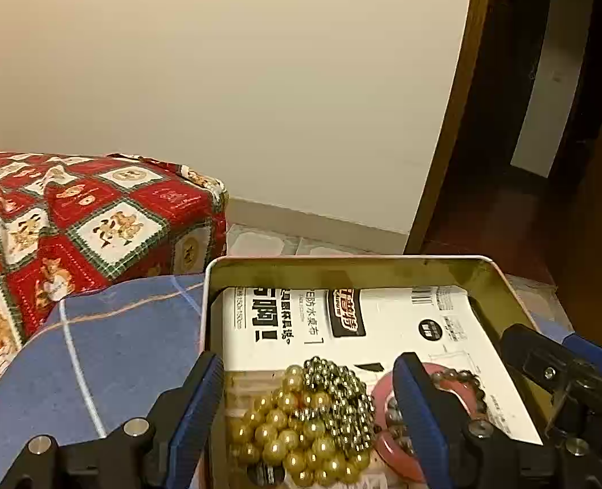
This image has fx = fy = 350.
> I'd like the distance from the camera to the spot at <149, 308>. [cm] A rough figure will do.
About 22 cm.
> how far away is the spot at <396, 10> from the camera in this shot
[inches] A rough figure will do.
About 36 in.
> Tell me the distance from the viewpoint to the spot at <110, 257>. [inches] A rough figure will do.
About 11 in.
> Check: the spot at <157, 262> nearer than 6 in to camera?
No.
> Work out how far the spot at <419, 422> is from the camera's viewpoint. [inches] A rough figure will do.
About 3 in.
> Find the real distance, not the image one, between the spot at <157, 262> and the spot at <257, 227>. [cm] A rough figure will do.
About 115 cm.
